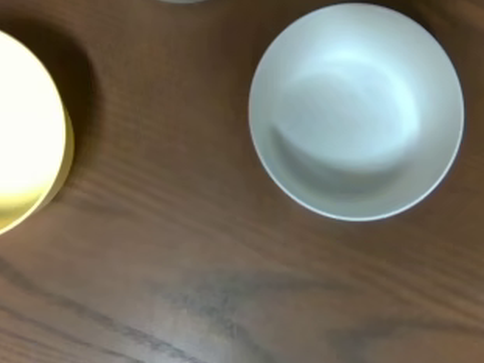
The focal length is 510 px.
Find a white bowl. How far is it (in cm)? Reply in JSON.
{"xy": [357, 94], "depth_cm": 32.1}
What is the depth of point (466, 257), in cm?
32.7
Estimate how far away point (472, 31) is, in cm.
32.9
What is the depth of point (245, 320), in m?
0.319
